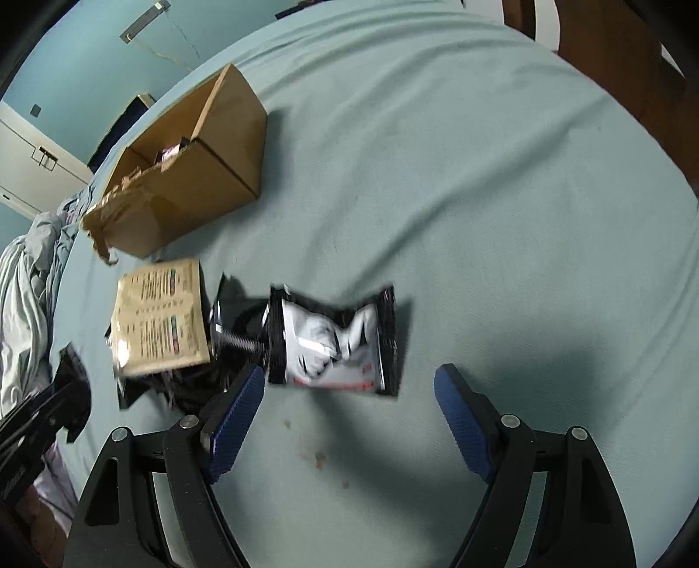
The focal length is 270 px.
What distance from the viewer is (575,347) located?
0.329 ft

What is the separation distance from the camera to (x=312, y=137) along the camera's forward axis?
18.9 cm

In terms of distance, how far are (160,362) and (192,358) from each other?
22mm

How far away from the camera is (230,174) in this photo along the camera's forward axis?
0.508 feet

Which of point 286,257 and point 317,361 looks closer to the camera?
point 317,361

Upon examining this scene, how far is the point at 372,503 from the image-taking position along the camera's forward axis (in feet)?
0.37

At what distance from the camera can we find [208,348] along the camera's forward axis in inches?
6.13

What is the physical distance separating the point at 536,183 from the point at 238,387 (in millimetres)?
193

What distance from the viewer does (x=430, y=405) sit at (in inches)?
4.70

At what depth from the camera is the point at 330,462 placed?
0.416ft

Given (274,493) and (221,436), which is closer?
(221,436)

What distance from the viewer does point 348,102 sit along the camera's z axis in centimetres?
19.0

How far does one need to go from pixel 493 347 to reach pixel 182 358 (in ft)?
0.58

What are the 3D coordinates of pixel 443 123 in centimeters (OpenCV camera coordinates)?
(6.9, -12.4, 15.6)

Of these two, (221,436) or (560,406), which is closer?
(221,436)

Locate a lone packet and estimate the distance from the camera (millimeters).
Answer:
[334,345], 114 millimeters

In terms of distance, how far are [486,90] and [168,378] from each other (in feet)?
1.05

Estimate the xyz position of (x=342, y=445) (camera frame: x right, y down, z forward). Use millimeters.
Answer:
(-3, 78, 127)
